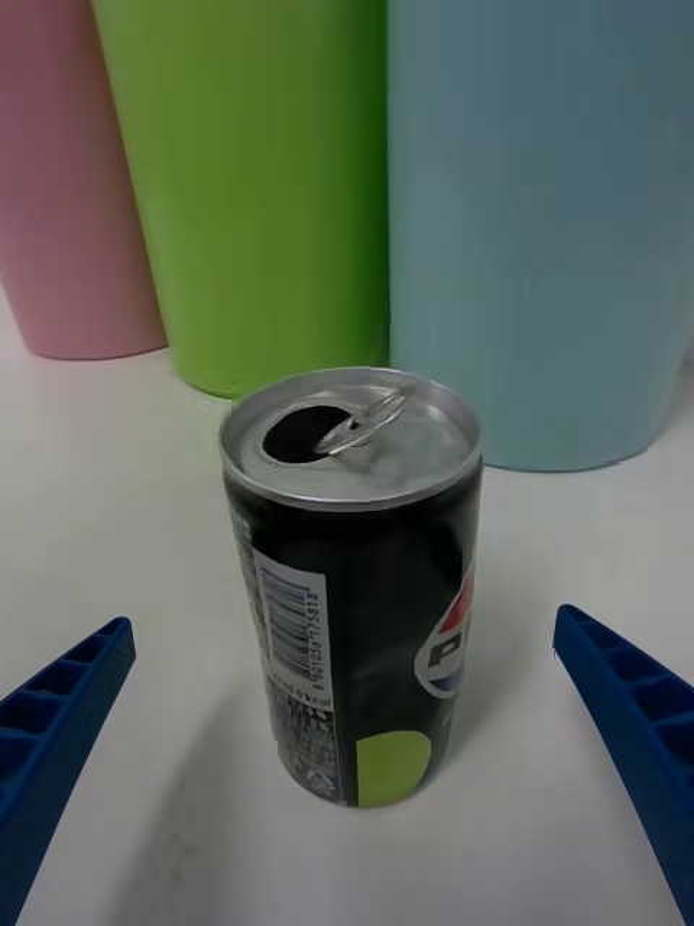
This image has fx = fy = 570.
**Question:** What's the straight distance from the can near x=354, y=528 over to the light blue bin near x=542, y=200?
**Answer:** It's about 17 centimetres.

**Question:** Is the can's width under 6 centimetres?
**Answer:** Yes

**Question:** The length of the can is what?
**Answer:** around 11 centimetres

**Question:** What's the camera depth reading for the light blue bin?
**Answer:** Maybe 21 centimetres.

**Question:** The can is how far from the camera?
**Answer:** Looks like 10 centimetres.

